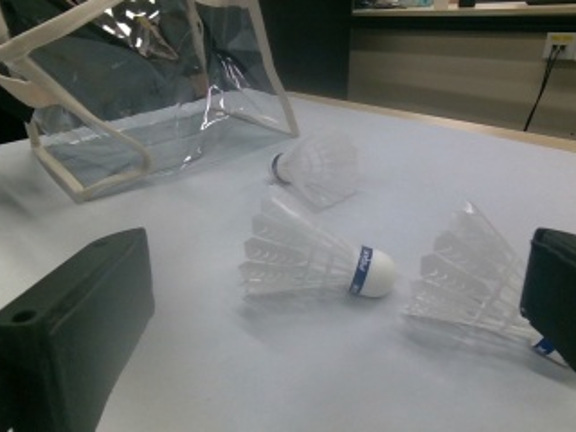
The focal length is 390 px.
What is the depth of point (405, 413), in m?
0.154
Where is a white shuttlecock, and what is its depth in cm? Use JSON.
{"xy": [315, 166], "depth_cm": 32.1}
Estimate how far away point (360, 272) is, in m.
0.203
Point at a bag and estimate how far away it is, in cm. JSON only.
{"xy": [143, 76], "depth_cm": 32.9}
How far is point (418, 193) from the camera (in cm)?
31.8
